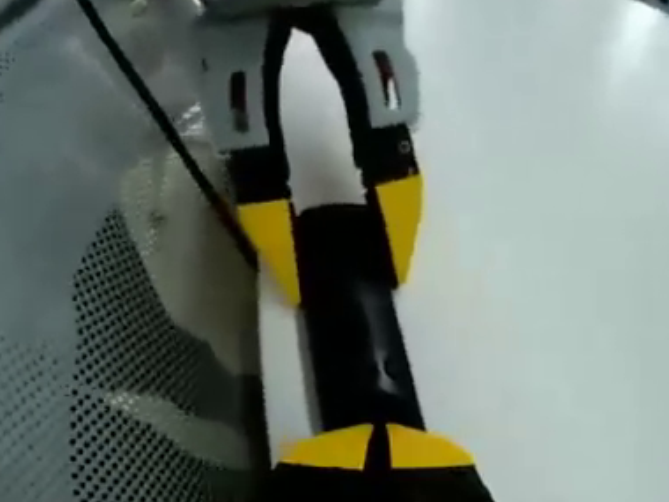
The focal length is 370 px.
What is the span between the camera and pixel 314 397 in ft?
0.476

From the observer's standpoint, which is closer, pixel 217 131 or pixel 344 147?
pixel 217 131

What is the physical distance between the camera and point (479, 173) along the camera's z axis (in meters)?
0.210

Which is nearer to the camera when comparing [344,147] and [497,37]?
[344,147]

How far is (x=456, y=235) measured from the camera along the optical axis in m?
0.186

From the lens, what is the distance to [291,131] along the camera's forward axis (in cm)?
24.1

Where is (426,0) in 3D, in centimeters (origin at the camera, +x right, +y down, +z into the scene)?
(11.2, -32.8, 39.7)

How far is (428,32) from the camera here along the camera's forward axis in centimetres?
33.1

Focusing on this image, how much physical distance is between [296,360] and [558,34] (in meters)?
0.477

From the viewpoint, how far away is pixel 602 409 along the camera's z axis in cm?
12.7

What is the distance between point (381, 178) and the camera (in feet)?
0.488

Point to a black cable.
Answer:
(117, 53)

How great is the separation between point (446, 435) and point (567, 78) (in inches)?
13.26

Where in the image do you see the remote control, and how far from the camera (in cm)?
[354, 326], 14.6 cm

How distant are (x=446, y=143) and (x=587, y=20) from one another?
46.8 centimetres

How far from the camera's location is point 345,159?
0.724 feet

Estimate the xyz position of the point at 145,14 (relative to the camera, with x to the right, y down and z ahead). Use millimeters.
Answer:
(-125, -148, 180)

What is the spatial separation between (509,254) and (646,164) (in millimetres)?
174
